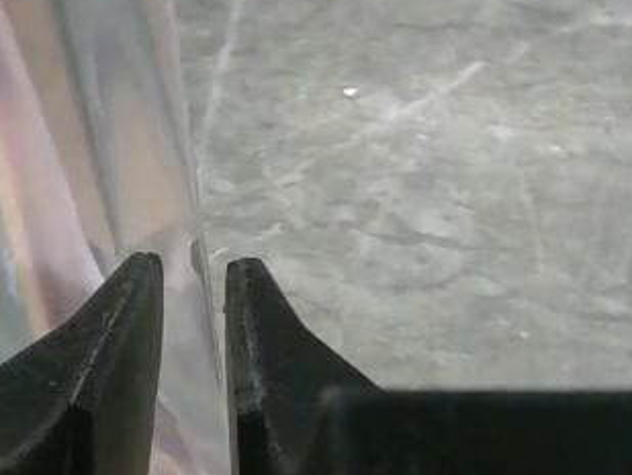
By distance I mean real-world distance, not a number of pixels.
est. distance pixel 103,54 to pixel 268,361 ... 27.1cm
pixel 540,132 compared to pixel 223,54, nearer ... Pixel 540,132
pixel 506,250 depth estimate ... 28.6cm
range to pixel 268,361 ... 9.6cm
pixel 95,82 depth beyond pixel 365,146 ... 5.5cm
